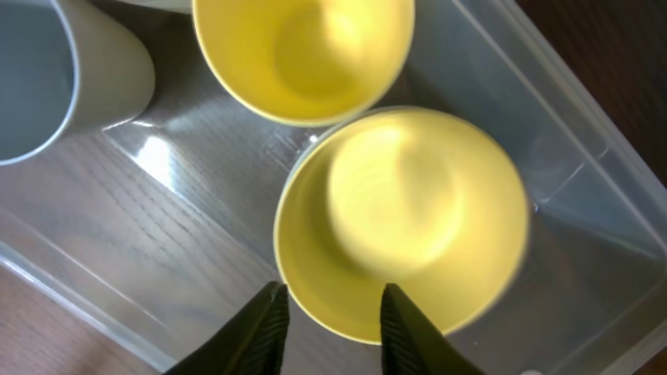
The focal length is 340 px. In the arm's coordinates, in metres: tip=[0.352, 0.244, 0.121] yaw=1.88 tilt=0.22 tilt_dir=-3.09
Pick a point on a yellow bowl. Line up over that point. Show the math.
Yellow bowl: pixel (306, 56)
Spot straight below the gripper: (321, 211)
Gap right in the image ~ -0.007 m
Gap up in the image ~ 0.085 m
Image right, in the arm's axes = (cos(yaw), sin(yaw)) = (cos(1.88), sin(1.88)) = (-0.304, 0.953)
Image up, in the arm's axes = (-sin(yaw), cos(yaw)) = (-0.953, -0.304)
Move = gap right * image right + gap up * image up = -0.007 * (-0.304, 0.953) + 0.085 * (-0.953, -0.304) = (-0.079, -0.033) m
New position = tip + move = (0.352, 0.244) + (-0.079, -0.033) = (0.273, 0.211) m
Distance to move = sqrt((-0.079)**2 + (-0.033)**2) = 0.086 m
Lined up before the move (within 0.02 m)? 0.086 >= 0.02, so no
